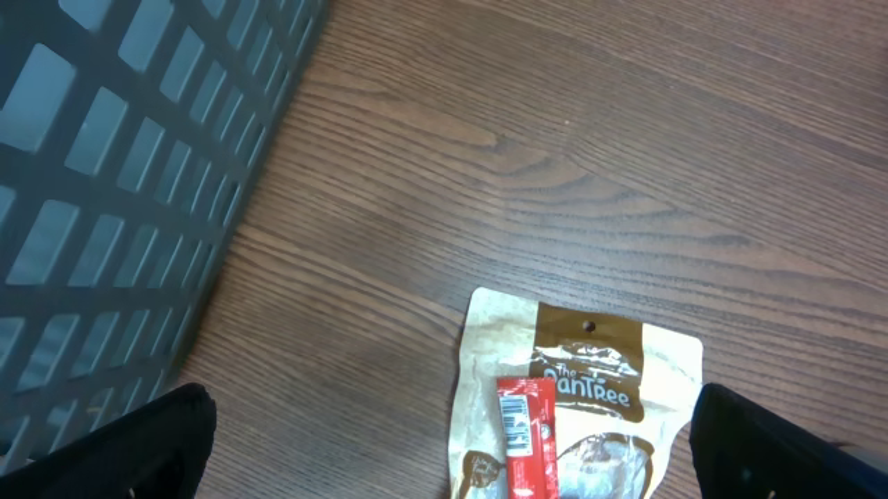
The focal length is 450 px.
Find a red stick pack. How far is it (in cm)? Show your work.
Location: (525, 394)
Endpoints: (505, 439), (554, 438)
Apparent size = √((554 - 505)² + (439 - 438)²) = 49 px
Physical size ≈ 2.8 cm
Distance from the camera = focal length · physical size / apparent size = 450 · 2.8 / 49 = 25.7 cm
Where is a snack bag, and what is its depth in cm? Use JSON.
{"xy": [625, 366], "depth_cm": 27.7}
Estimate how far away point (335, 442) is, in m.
0.28
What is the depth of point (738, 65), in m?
0.32
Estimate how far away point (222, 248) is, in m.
0.28
